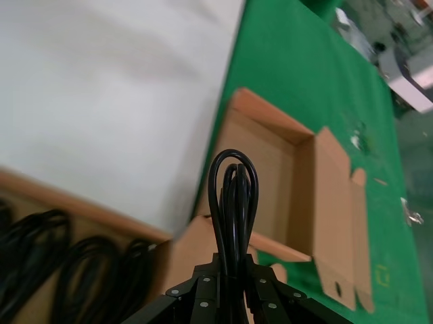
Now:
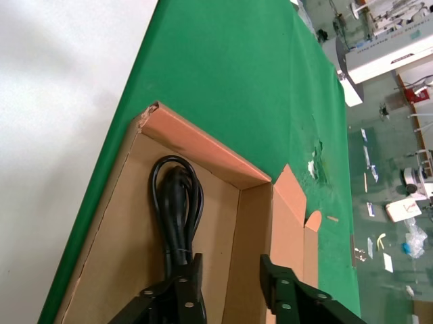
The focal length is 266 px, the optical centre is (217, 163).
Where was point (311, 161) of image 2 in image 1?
[354, 136]
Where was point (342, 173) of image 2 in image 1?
[388, 149]
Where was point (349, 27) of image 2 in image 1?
[411, 34]
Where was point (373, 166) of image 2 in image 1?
out of view
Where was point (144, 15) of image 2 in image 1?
[228, 48]
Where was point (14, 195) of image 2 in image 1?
[185, 128]
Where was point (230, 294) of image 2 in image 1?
[293, 203]
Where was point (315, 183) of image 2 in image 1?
[360, 152]
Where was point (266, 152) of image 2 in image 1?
[313, 126]
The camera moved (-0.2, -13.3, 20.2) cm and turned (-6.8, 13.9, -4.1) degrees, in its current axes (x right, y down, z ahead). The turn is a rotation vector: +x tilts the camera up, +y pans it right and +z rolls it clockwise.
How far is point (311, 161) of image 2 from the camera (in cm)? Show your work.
Match in image 1: (354, 136)
Lens distortion: small
With the camera's turn undone = (354, 136) rotated by (6.8, -13.9, 4.1) degrees = (284, 114)
Disparity in y = 114 - 161 = -47 px
Pixels from centre = 114 - 163 = -49 px
Depth = (focal length * move down - pixels from centre * move ahead) / disparity = (266 * (-13.3) - (-49) * 20.2) / (-47) = (-3537.8 - (-989.8)) / (-47) = -2548 / (-47) = 54.2 cm
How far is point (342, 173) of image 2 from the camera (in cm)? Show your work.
Match in image 1: (388, 149)
Lens distortion: small
With the camera's turn undone = (388, 149) rotated by (6.8, -13.9, 4.1) degrees = (310, 129)
Disparity in y = 129 - 173 = -44 px
Pixels from centre = 129 - 163 = -34 px
Depth = (focal length * move down - pixels from centre * move ahead) / disparity = (266 * (-13.3) - (-34) * 20.2) / (-44) = (-3537.8 - (-686.8)) / (-44) = -2851 / (-44) = 64.8 cm
